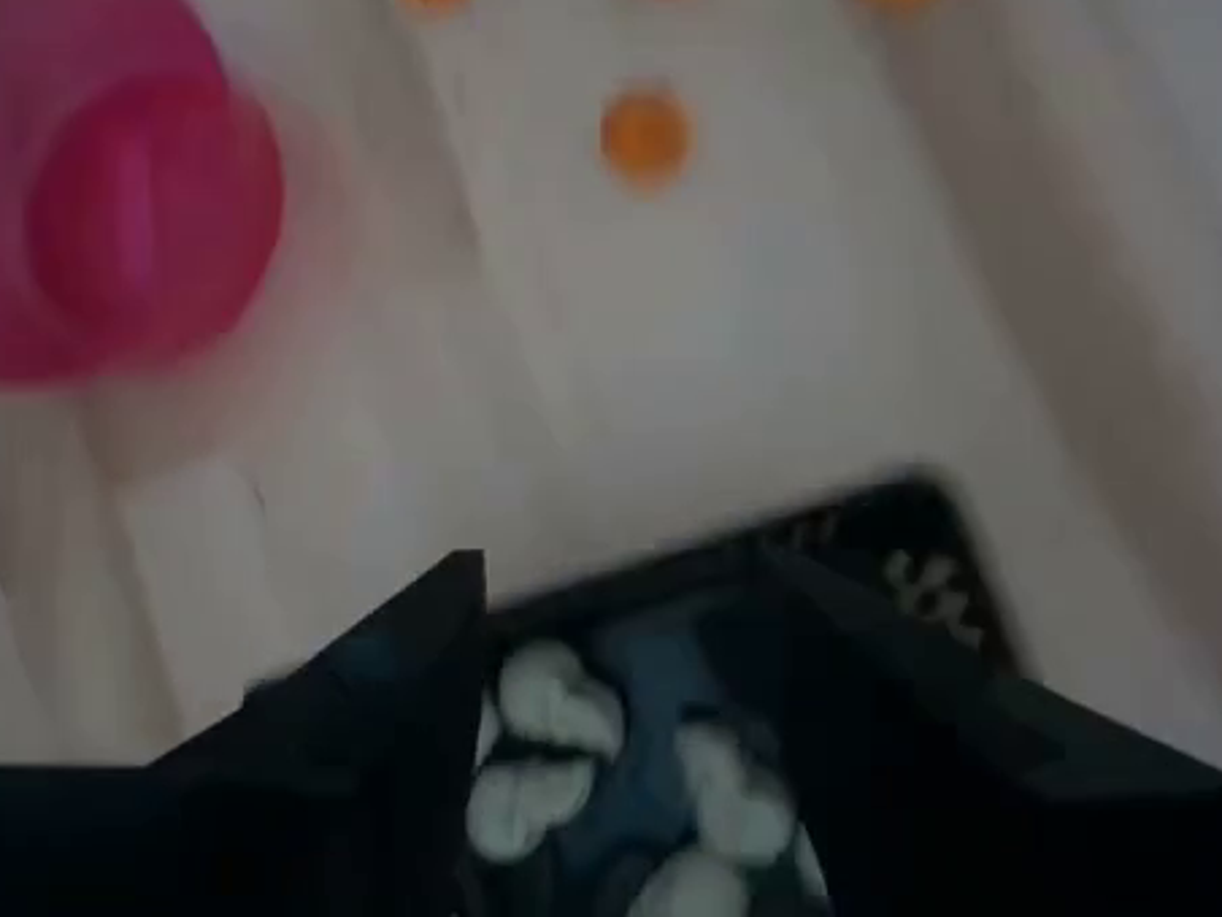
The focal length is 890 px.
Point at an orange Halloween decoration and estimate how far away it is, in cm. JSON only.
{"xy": [647, 133], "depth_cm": 23.3}
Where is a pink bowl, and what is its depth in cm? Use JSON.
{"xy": [71, 174], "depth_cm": 27.3}
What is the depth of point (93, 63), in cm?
26.8
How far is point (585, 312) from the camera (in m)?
0.23
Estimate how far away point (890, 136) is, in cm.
21.9
